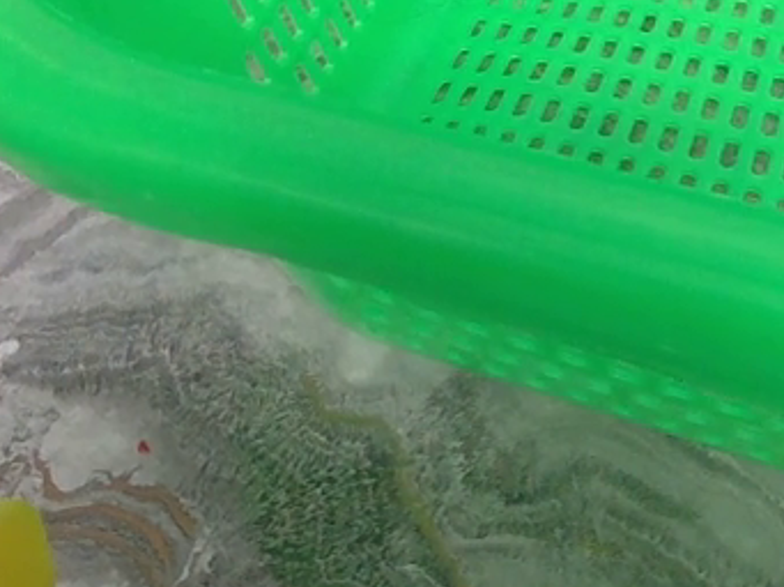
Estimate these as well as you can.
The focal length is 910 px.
fingers-to-green basket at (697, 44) vertical offset, gripper frame: Up: 16 millimetres
the green basket lateral displacement from the gripper axis: Right: 48 millimetres
the green basket along-axis distance ahead of gripper: 141 millimetres
